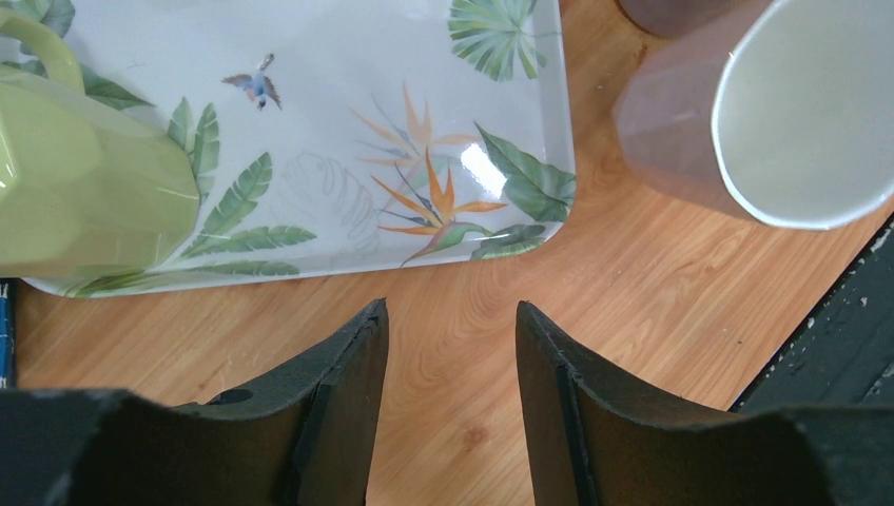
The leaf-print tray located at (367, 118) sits 0.158 m from the gripper's fingertips.
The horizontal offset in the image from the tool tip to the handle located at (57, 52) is 0.193 m to the left.
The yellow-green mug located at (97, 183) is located 0.142 m from the end effector's fingertips.
